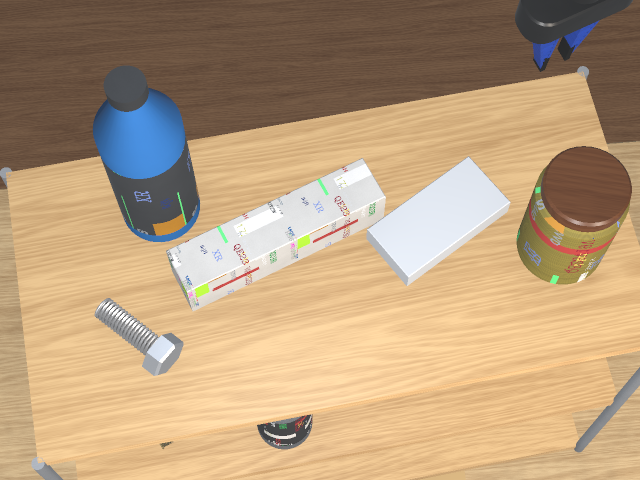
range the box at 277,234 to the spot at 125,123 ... 172 mm.
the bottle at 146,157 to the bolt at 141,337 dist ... 162 mm.
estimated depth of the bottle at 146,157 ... 899 mm.
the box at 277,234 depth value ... 988 mm.
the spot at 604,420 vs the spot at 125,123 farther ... The spot at 604,420.
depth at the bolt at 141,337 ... 981 mm.
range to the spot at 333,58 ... 2251 mm.
